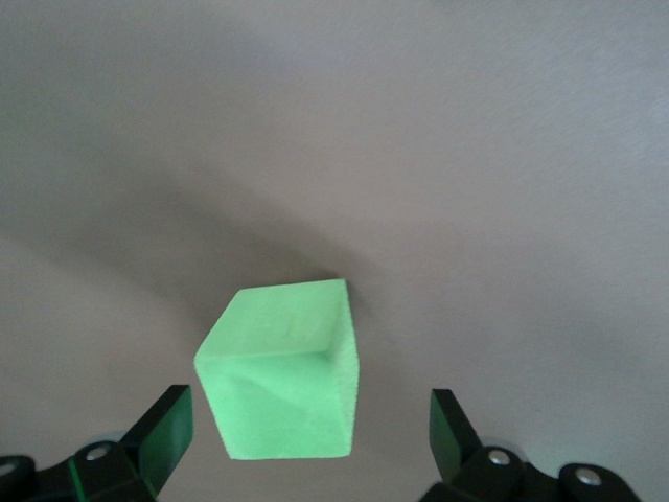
The small matte green cube at pixel [279, 373] lies at a distance from point [162, 44] of about 6.0 inches.
Of the pair point [77, 268] and the small matte green cube at pixel [279, 373], the one farther out is point [77, 268].
From the camera's viewpoint, the closer of point [46, 436] and point [162, 44] is point [162, 44].
